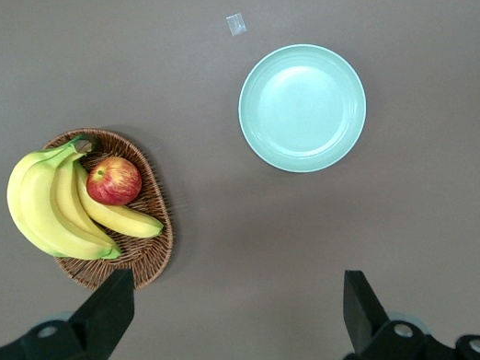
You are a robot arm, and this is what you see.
<question>Which vertical edge of the picture, left or right, is furthest from the red apple?</question>
<answer>right</answer>
<question>Which answer, right or left, is the true side of the gripper where the red apple sits in the camera view?</question>
<answer>left</answer>
